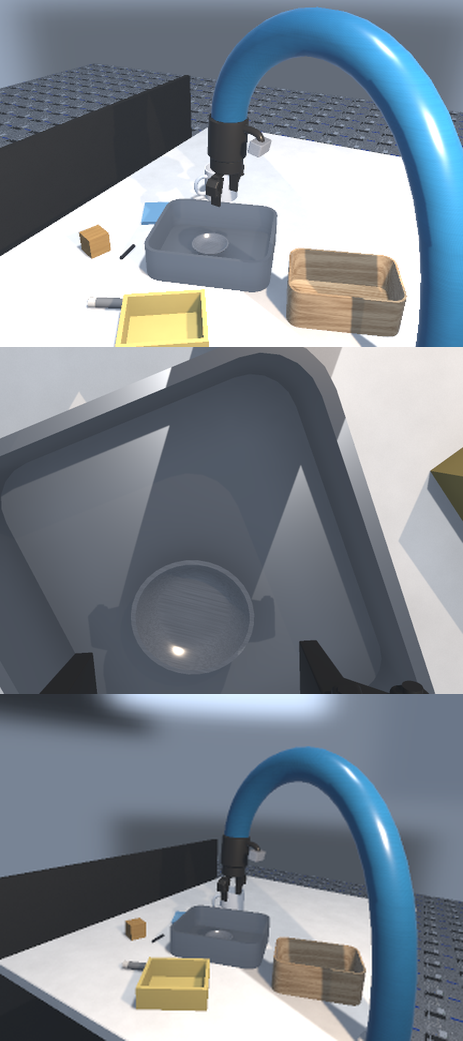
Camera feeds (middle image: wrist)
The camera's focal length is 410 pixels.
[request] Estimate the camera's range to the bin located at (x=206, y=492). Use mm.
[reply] 264 mm.
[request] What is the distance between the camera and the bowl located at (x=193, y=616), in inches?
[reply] 10.9 in.
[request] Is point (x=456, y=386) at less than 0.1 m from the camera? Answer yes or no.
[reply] No.
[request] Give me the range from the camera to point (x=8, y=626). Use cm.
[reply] 22.9 cm.
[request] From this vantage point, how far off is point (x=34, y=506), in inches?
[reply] 10.3 in.
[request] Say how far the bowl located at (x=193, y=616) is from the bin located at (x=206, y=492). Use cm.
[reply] 8.6 cm.
